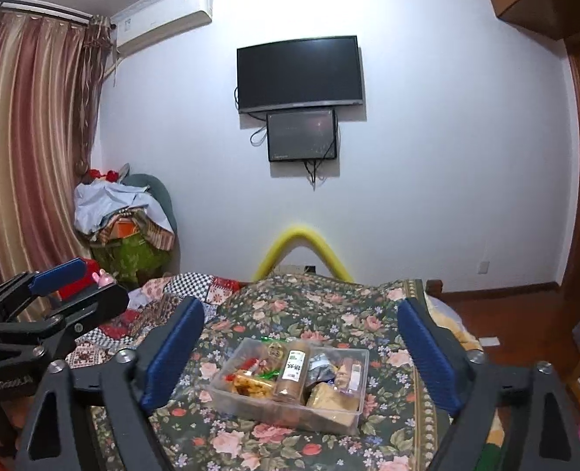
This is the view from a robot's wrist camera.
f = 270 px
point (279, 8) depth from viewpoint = 1.28 meters
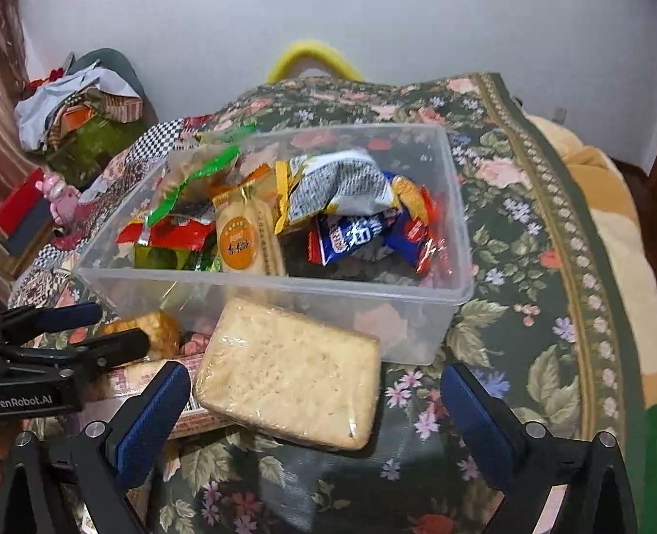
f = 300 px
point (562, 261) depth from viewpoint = 0.17 meters
